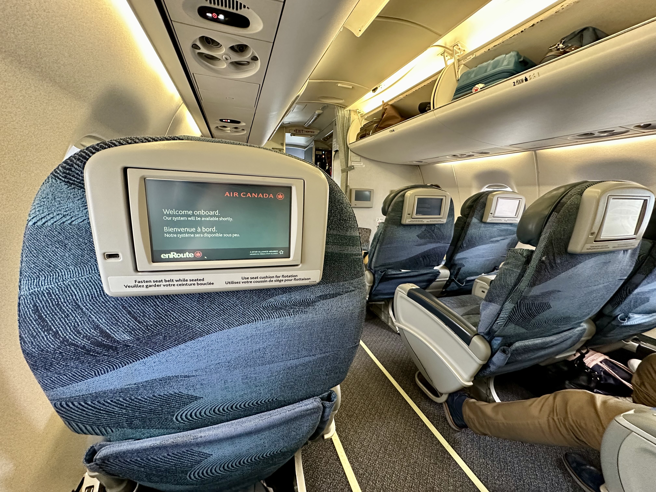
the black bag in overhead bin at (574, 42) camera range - 113 cm.
